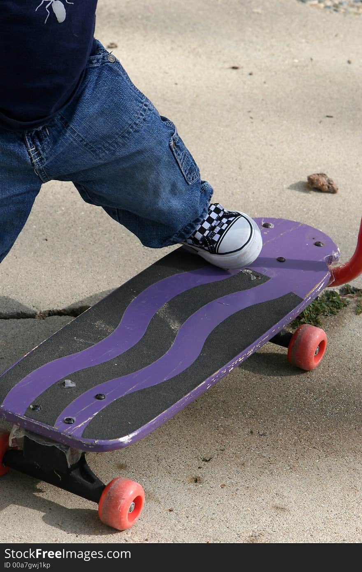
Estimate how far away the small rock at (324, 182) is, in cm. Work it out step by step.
Edges: (306, 182), (337, 186)
Real span: about 13.1 cm
Apparent span = sqrt((337 - 306)^2 + (186 - 182)^2) = 31 px
Focal length: about 730 px
Depth = focal length * real span / apparent span = 730 * 13.1 / 31 = 308.5 cm
